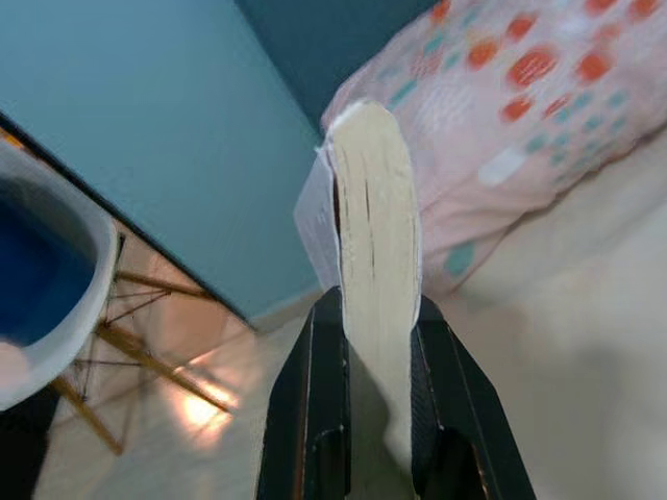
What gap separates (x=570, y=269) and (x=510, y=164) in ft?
0.384

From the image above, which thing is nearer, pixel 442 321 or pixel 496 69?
pixel 442 321

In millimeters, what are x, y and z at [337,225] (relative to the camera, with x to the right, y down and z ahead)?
(1, -4, 84)

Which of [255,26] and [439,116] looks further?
[255,26]

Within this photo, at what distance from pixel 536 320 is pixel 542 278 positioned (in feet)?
0.153

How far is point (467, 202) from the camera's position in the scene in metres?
0.418

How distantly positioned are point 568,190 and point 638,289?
139mm

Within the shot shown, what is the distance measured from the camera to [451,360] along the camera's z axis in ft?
0.245

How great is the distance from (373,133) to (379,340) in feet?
0.133

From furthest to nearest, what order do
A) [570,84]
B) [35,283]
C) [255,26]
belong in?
[35,283] → [255,26] → [570,84]

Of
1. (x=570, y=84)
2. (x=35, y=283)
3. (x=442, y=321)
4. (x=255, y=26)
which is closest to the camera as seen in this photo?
(x=442, y=321)

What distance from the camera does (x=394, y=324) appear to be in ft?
0.264

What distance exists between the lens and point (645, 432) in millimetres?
305

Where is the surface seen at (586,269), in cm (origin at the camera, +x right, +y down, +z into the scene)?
(23.9, 2.3, 40.0)

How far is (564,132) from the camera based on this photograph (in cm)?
40.0

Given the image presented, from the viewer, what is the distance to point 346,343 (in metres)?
0.080

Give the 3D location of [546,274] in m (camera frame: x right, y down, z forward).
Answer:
(0.210, 0.029, 0.416)

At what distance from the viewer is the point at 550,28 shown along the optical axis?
0.412 m

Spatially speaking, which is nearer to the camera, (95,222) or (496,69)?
(496,69)

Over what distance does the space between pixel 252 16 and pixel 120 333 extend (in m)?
0.752

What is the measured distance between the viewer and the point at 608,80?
1.275 ft

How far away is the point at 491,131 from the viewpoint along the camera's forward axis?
1.363 ft

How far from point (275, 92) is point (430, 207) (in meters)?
0.466
